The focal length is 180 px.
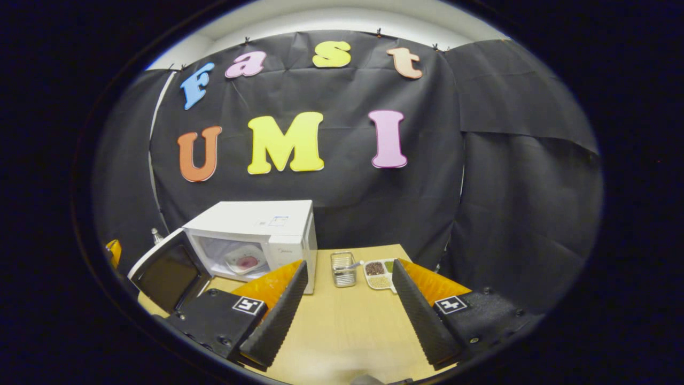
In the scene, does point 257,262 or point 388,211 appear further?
point 388,211

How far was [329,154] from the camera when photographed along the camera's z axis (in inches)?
29.24

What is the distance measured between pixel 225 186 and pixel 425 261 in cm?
122.8

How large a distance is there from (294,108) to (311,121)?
0.12 meters

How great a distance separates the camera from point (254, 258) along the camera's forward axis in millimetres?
551

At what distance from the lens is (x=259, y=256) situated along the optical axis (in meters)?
0.57

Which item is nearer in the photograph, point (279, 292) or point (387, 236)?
point (279, 292)

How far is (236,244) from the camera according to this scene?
57.8 cm

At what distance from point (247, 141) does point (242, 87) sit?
35.6 cm

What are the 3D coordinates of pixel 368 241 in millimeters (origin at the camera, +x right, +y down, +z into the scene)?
(127, 261, 855)

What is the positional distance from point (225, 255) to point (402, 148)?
0.93 m

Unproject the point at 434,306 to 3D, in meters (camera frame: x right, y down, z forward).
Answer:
(0.050, 0.068, 0.066)

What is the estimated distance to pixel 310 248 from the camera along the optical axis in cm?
51.0

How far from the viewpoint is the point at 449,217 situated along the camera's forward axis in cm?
86.0

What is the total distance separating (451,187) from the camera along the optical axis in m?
0.81

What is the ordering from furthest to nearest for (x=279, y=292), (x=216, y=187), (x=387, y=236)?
(x=387, y=236) → (x=216, y=187) → (x=279, y=292)

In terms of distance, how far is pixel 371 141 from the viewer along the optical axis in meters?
0.73
